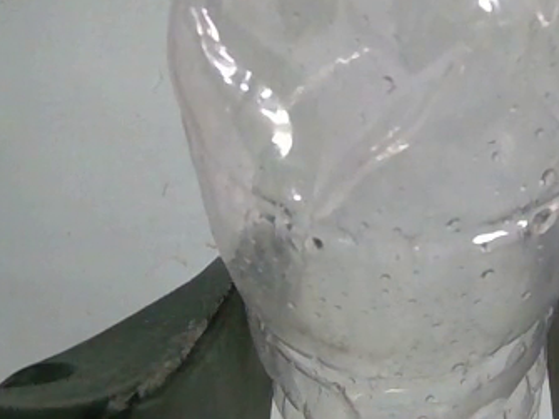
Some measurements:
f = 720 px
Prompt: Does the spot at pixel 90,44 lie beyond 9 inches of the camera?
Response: yes

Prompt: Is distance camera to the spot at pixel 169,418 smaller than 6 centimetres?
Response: no

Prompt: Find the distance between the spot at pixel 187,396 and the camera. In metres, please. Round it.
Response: approximately 0.09 metres

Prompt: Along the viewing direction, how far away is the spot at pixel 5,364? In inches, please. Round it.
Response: approximately 16 inches

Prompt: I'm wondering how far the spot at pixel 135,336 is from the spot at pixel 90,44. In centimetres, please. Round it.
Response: approximately 32 centimetres

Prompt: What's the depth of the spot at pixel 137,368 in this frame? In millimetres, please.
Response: approximately 87 millimetres

